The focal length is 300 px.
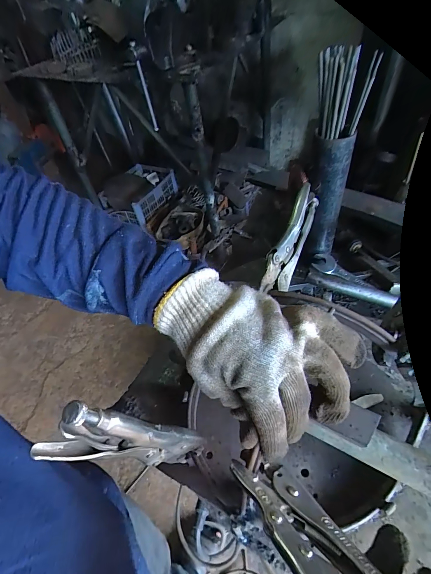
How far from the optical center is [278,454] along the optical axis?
0.24 m

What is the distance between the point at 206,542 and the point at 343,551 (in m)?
0.91

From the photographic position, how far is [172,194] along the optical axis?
1999 mm

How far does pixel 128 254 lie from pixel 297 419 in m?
0.18

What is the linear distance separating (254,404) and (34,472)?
164 mm

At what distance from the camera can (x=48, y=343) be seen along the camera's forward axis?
150.2 cm

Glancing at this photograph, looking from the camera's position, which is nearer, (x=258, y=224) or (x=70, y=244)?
(x=70, y=244)

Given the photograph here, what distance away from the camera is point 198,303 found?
23.8 cm

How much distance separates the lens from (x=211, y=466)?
1.024 ft

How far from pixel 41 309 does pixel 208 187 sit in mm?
1093

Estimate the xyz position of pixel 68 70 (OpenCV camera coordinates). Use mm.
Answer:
(-591, -870, 1205)

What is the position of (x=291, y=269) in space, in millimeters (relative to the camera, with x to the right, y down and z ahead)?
(89, -21, 352)

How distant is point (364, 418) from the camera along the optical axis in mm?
237

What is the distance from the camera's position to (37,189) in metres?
0.25

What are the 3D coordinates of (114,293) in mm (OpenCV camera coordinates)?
(-82, 5, 245)

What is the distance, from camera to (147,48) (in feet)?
3.04

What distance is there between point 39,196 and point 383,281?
1.496ft

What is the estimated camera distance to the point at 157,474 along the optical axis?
105.7 cm

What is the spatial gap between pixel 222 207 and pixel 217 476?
173.7 centimetres

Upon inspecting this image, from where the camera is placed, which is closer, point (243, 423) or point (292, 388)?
point (292, 388)

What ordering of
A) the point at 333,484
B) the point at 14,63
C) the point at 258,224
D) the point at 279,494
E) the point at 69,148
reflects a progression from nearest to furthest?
the point at 279,494
the point at 333,484
the point at 258,224
the point at 69,148
the point at 14,63

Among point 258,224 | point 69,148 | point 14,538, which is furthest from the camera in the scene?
point 69,148

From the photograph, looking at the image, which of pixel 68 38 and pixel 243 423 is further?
pixel 68 38
